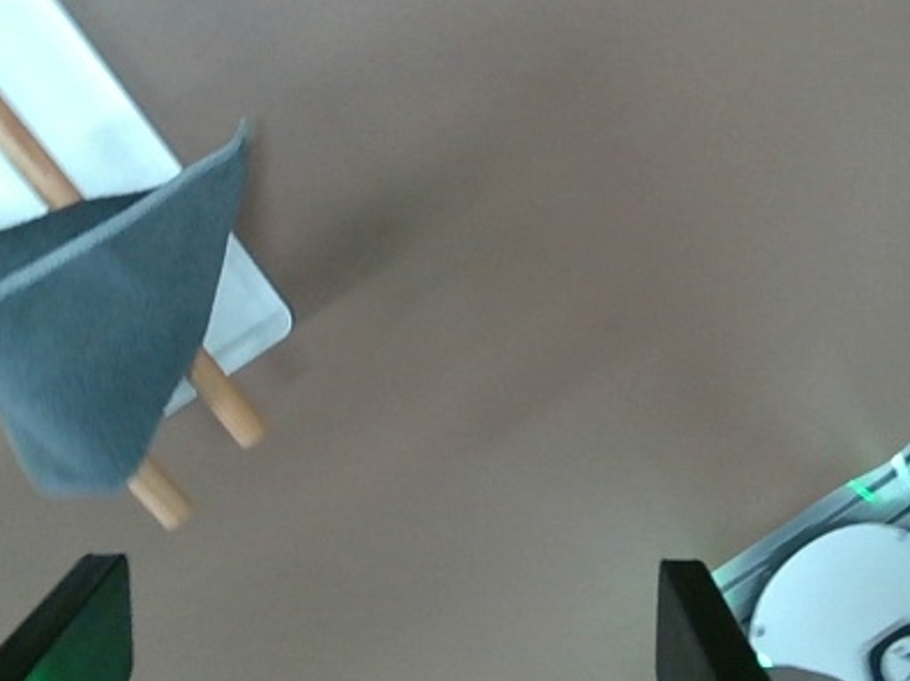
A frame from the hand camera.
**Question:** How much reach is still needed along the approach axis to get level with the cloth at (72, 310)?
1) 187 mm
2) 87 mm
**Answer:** 1) 187 mm

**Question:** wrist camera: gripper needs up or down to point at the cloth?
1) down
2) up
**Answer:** 2) up

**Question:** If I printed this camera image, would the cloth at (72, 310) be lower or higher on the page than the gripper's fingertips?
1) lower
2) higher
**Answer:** 2) higher

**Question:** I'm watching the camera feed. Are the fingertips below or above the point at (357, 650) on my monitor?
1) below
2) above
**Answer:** 2) above

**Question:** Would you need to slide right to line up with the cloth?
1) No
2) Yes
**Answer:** 1) No

